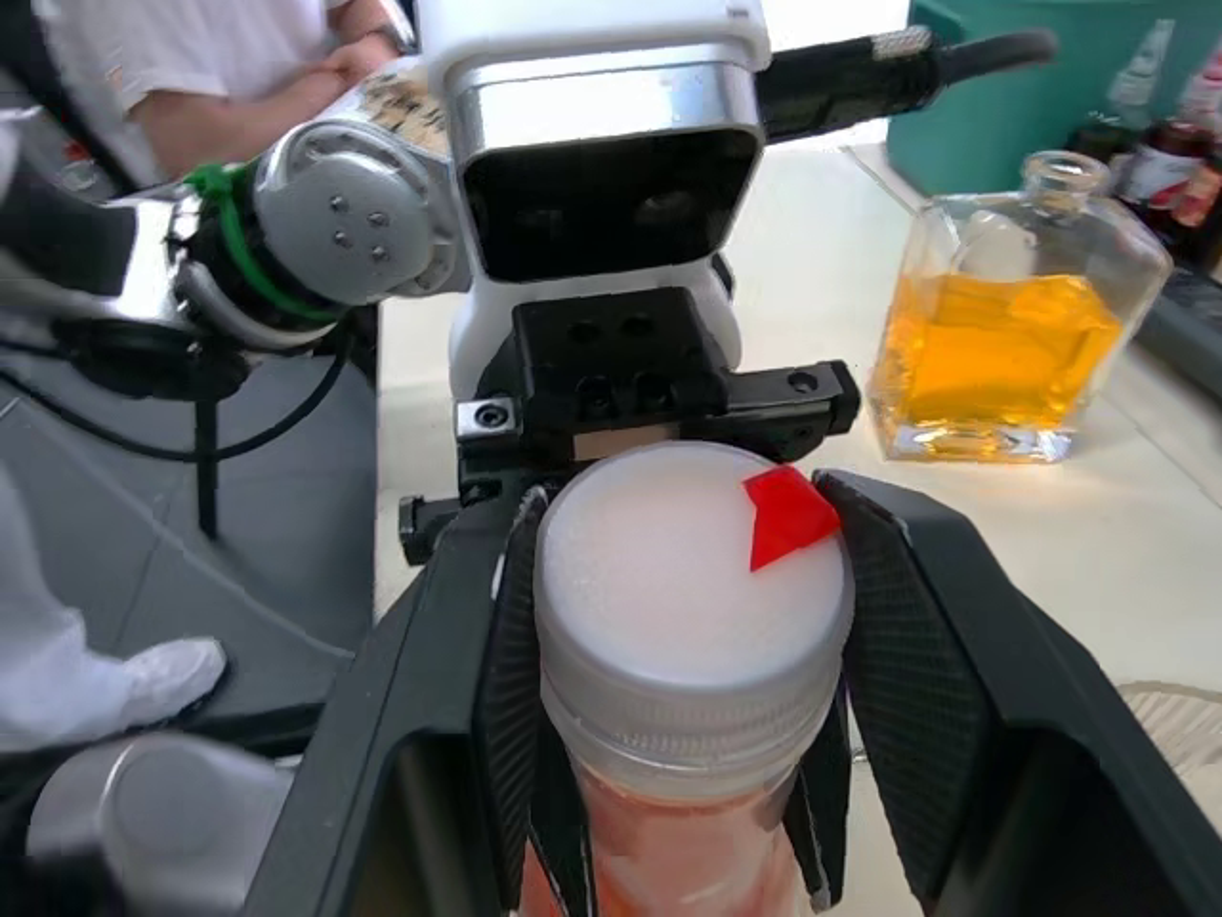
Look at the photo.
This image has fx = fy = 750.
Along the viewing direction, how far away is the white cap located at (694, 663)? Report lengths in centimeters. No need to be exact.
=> 8 cm
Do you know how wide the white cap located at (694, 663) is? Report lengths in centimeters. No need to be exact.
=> 3 cm
